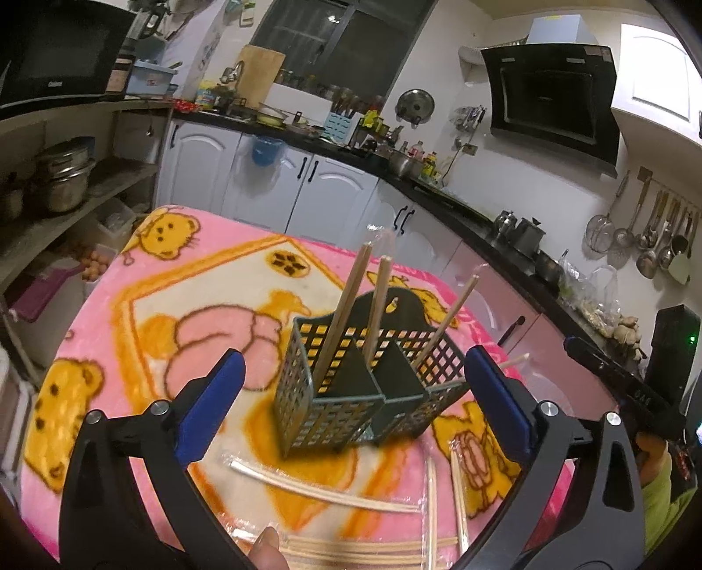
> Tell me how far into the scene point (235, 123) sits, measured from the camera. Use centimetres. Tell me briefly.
Looking through the camera, point (235, 123) is about 113.8 cm away.
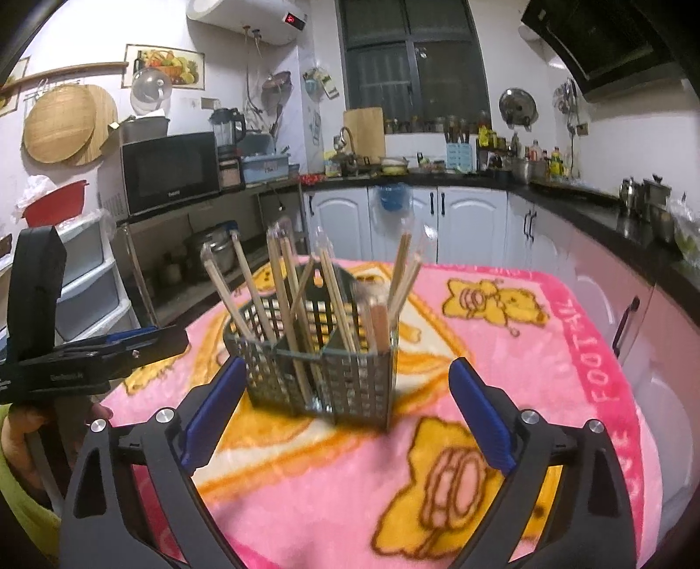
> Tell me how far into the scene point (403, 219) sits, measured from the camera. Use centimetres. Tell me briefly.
Looking through the camera, point (403, 219) is about 151.9 cm away.
